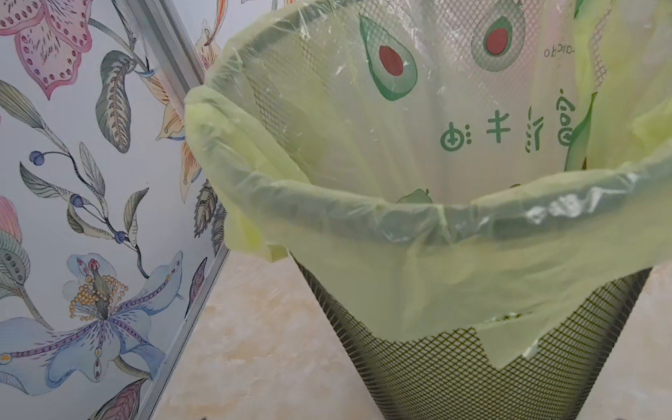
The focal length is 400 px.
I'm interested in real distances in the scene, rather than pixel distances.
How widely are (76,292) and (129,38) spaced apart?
27.1 cm

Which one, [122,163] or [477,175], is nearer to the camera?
[477,175]

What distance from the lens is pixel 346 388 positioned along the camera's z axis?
0.360 m

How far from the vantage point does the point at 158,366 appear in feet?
1.673

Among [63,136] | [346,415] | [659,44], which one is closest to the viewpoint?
[659,44]

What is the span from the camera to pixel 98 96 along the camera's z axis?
0.473 metres

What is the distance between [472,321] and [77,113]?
45.8cm

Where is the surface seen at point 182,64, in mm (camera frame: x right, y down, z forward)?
(-187, -173, 561)

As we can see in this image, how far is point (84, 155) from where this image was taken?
452 mm

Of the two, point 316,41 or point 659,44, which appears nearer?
point 659,44

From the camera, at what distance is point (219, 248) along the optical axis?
638 millimetres

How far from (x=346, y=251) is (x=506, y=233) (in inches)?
1.70

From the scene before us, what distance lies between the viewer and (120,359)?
0.464 m

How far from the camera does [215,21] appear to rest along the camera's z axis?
0.543 m

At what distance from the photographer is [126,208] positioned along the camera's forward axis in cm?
49.1

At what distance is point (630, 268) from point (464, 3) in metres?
0.213

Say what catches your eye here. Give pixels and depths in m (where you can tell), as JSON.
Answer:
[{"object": "yellow-green liner", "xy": [460, 255], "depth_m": 0.097}, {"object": "mesh bin", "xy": [460, 397]}]

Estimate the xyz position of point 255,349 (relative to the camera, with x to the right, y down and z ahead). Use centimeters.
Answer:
(-7.6, 13.3, 42.3)
